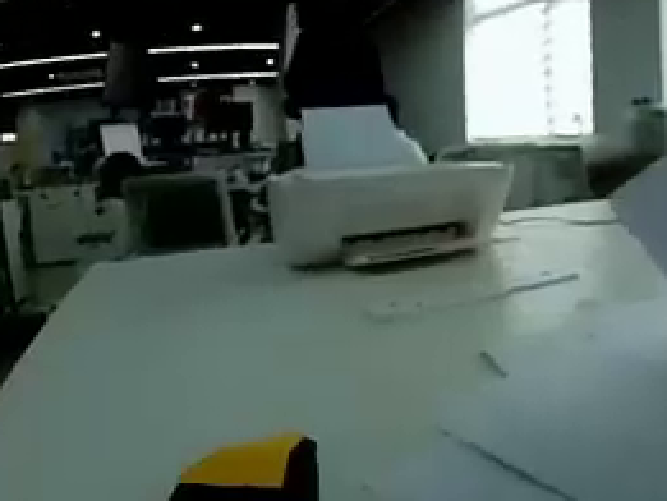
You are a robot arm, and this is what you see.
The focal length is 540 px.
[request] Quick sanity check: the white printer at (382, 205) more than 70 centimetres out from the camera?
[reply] yes
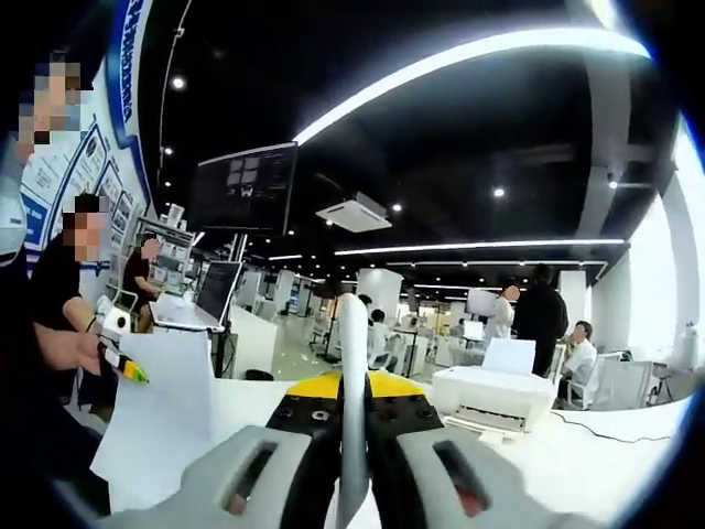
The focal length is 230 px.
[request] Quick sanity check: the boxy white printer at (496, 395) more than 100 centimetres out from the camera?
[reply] no
